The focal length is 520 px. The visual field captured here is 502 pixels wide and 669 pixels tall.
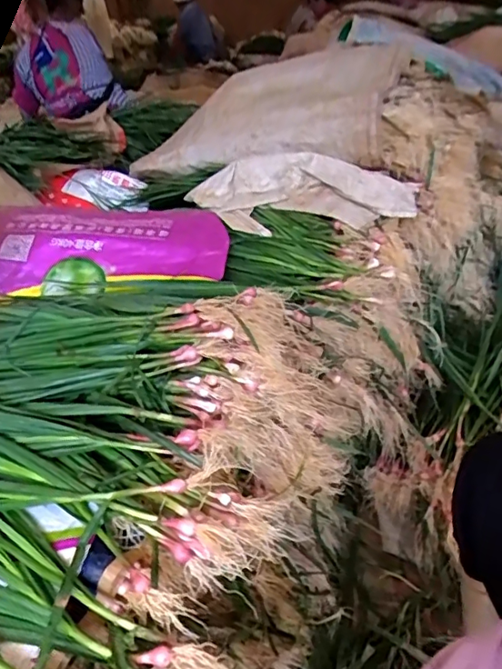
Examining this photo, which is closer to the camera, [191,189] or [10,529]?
[10,529]

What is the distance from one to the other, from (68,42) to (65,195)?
145.6 cm

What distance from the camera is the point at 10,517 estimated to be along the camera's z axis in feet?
1.70

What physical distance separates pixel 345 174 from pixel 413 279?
228mm

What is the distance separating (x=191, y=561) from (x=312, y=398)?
0.26 metres

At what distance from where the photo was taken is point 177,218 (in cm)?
92.0

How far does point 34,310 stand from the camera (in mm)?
659

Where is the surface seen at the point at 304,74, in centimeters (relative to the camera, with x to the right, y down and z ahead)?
(10.5, -51.3, 103.0)

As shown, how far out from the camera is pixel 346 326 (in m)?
0.83

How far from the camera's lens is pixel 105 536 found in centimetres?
50.0

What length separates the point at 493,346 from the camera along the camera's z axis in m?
0.99

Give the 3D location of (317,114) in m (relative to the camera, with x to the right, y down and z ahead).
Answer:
(0.120, -0.394, 0.937)

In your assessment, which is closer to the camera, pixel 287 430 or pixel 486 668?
pixel 486 668

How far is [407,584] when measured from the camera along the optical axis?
2.725ft

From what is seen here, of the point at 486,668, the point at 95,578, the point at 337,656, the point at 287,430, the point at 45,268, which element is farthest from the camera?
the point at 45,268

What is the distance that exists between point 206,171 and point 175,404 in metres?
0.59

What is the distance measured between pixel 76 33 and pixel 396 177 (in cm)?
191.5

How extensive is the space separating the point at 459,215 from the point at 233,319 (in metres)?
0.58

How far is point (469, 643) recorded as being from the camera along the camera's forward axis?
34.5 cm

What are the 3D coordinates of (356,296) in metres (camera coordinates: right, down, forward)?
(0.167, -0.060, 0.831)

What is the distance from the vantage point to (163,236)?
2.896 feet

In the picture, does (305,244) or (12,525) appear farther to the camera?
(305,244)

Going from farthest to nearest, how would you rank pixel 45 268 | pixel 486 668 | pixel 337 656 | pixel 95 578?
pixel 45 268
pixel 337 656
pixel 95 578
pixel 486 668
